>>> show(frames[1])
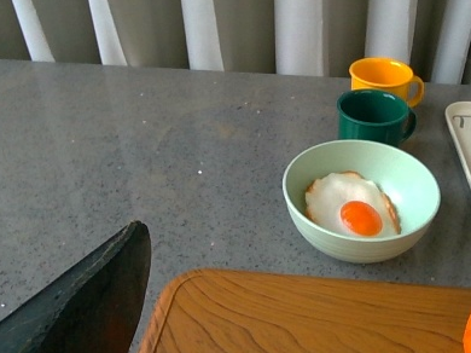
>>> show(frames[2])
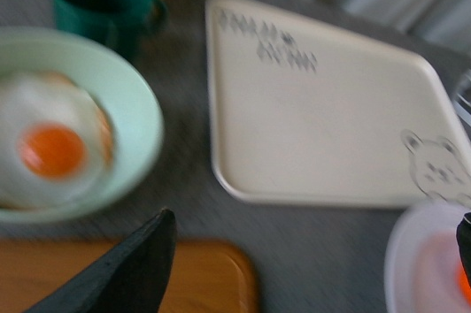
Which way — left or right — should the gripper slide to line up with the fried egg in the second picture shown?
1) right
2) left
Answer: 2) left
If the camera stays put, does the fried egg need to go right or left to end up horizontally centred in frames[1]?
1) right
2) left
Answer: 2) left
